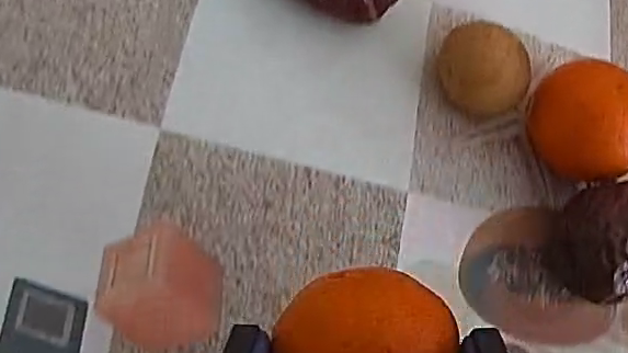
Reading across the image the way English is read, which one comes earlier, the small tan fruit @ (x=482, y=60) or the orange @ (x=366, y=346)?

the orange

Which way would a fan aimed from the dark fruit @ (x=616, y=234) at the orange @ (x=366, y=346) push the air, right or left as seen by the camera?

left

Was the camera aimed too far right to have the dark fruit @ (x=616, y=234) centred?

no

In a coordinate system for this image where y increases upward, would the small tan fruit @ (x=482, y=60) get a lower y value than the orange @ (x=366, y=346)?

no

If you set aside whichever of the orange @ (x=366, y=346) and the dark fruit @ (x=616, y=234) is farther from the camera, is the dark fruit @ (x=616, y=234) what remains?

no

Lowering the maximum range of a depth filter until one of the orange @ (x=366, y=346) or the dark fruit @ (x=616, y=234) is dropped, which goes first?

the dark fruit

